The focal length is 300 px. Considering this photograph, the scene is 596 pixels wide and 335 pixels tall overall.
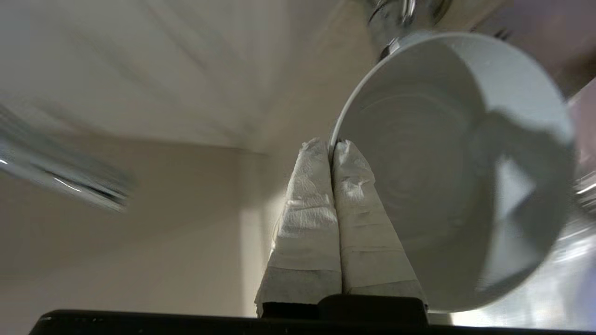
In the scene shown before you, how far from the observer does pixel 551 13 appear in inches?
9.91

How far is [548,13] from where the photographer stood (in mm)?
252
